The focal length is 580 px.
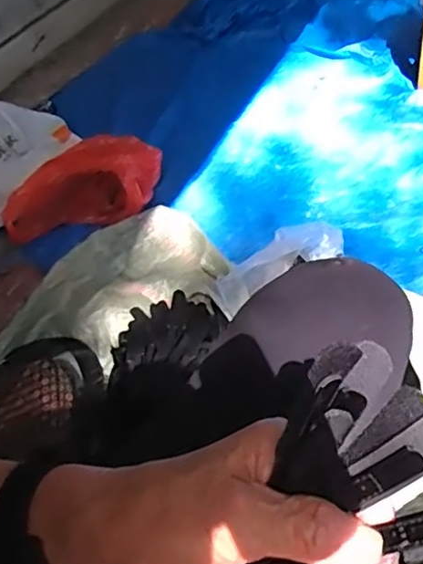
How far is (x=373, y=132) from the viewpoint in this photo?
4.374ft

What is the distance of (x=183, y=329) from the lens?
881 mm

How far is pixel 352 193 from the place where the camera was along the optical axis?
1180 millimetres

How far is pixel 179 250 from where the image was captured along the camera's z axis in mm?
1113

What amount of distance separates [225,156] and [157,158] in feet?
0.562

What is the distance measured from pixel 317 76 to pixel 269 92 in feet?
0.497

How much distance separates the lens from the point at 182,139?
4.928 feet

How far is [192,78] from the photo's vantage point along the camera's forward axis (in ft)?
5.452

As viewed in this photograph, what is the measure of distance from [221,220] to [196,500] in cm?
100.2

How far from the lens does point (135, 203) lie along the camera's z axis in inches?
45.39

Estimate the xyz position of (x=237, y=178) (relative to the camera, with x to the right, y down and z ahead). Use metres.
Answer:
(0.059, -0.234, 1.278)

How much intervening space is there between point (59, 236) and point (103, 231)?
13.9 centimetres

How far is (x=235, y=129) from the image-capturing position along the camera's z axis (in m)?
1.362

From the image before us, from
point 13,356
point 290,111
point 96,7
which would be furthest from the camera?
point 96,7

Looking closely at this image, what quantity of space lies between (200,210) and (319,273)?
80.1 cm

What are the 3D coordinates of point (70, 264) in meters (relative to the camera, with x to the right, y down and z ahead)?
(-0.256, -0.037, 1.093)

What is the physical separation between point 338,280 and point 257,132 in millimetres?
980

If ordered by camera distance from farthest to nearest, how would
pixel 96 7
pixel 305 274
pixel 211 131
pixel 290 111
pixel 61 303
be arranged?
pixel 96 7 > pixel 211 131 > pixel 290 111 > pixel 61 303 > pixel 305 274

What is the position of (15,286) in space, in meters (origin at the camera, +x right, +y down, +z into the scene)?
(-0.387, 0.003, 1.196)

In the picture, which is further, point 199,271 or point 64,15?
point 64,15

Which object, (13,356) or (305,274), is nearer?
(305,274)

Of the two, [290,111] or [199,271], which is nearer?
[199,271]

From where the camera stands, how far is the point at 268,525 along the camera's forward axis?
0.226 metres
